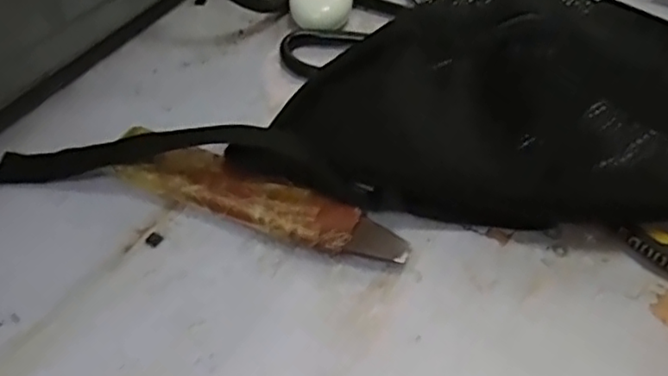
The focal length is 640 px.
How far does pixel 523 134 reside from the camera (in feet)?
1.180

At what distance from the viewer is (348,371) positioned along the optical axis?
1.009 ft

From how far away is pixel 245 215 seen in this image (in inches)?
13.84

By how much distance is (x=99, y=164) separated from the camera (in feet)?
1.242

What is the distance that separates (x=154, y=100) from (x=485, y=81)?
0.709 feet

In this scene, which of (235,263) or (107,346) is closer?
(107,346)

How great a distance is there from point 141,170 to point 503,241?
21.2cm

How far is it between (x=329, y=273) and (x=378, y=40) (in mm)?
140

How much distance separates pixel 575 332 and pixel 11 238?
0.306 metres

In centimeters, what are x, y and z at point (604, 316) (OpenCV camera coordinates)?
(13.9, 6.6, 32.8)

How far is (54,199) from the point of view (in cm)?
37.0

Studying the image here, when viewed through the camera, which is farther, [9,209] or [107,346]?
[9,209]

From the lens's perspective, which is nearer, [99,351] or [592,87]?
[99,351]

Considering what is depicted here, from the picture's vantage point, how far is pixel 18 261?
0.346 m

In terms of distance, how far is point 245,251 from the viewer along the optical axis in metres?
0.355

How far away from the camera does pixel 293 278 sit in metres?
0.343

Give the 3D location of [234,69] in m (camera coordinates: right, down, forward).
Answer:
(-0.072, -0.086, 0.461)

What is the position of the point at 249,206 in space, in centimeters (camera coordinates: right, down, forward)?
(-4.6, 1.0, 35.2)

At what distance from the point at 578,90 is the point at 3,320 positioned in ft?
1.081

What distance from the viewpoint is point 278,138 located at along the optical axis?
1.188 ft

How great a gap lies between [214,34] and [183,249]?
20.3 cm
